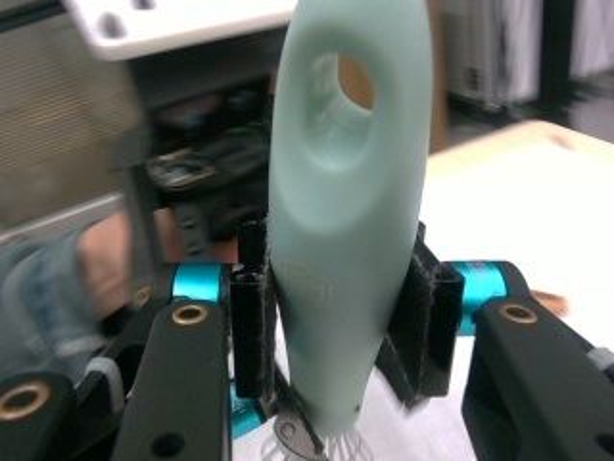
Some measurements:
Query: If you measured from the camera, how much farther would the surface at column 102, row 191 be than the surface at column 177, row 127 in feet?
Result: 7.9 ft
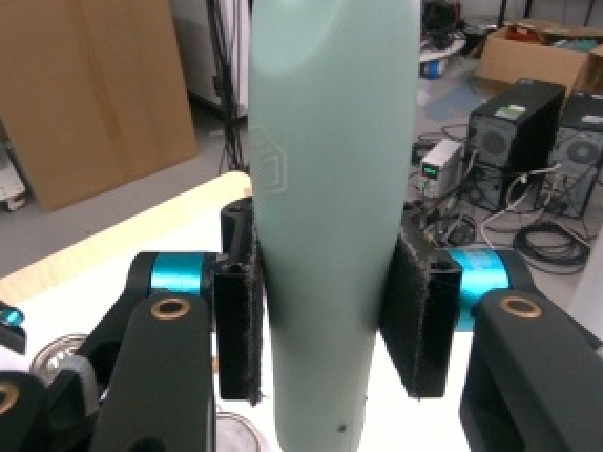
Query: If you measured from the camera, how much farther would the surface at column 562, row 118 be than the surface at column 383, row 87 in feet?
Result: 4.8 ft
